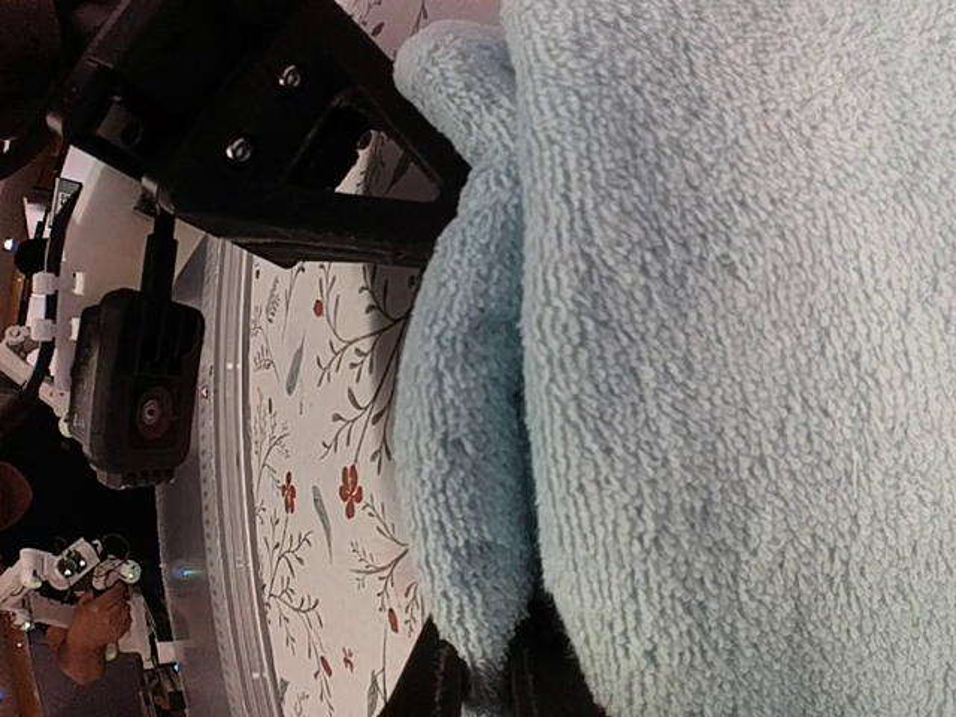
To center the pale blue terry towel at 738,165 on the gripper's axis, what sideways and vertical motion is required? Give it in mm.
right by 40 / up by 85

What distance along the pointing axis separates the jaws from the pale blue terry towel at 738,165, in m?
0.014

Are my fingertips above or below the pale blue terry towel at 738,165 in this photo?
below

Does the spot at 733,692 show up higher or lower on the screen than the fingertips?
lower

